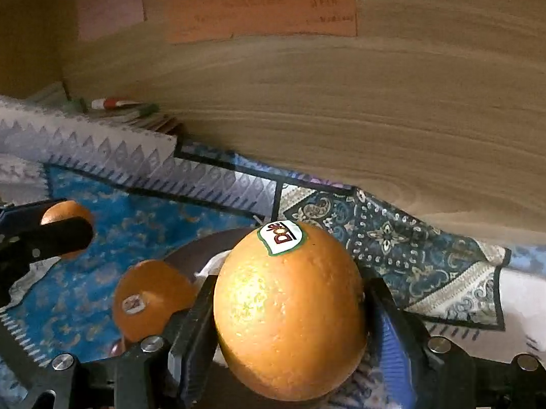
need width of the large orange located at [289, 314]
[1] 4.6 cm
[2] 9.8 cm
1
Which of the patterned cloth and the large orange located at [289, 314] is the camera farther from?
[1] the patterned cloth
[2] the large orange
1
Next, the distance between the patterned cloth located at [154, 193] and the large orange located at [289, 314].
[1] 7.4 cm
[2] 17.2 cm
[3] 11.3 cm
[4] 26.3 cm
4
